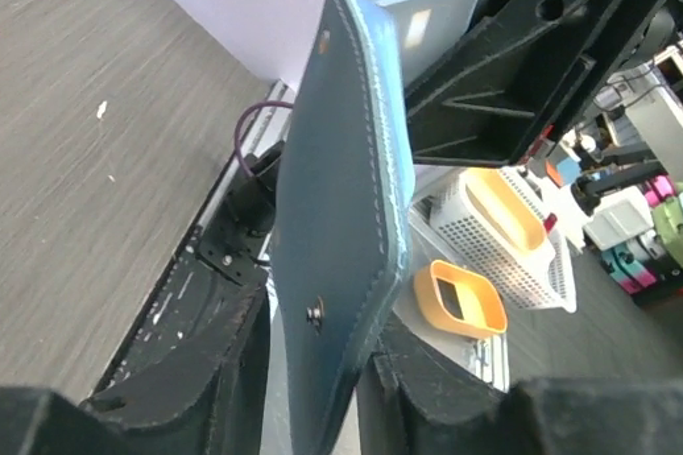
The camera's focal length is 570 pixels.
The straight-line distance between the gripper tips and the card holder at [347, 170] is 5 cm.
